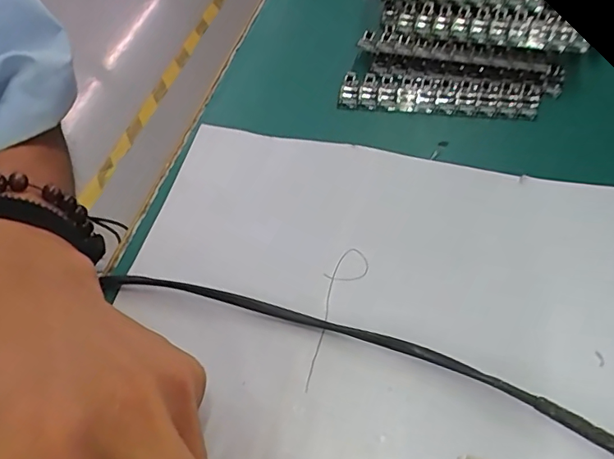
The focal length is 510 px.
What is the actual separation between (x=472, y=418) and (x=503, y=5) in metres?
0.240

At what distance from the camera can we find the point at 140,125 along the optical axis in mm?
1338

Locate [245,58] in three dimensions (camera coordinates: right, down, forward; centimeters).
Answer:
(-10.9, -30.1, 90.1)

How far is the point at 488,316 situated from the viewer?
324 millimetres

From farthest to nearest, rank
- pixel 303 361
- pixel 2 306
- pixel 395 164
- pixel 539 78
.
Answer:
1. pixel 539 78
2. pixel 395 164
3. pixel 303 361
4. pixel 2 306

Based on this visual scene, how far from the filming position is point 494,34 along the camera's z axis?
301 millimetres

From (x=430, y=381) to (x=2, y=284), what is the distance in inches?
6.53

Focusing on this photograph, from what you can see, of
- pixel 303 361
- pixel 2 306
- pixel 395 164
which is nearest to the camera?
pixel 2 306

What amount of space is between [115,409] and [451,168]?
19.5cm

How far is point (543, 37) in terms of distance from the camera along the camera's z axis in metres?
0.305

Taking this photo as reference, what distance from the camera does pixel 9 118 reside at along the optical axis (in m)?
0.296

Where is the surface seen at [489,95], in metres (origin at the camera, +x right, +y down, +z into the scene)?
(0.104, -0.076, 0.291)

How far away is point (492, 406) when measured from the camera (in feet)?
0.637

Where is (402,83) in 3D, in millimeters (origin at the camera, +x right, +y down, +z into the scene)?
(56, -86, 299)

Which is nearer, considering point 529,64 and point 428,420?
point 428,420

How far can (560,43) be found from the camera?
0.968 ft

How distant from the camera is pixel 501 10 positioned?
30.7 centimetres

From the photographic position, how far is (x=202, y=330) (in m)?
0.225

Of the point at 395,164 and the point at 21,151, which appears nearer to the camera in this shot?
the point at 395,164

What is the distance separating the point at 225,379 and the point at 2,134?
203mm

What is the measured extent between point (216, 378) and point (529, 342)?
8.22 inches

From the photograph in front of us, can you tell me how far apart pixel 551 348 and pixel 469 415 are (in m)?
0.155

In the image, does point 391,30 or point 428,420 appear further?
point 391,30
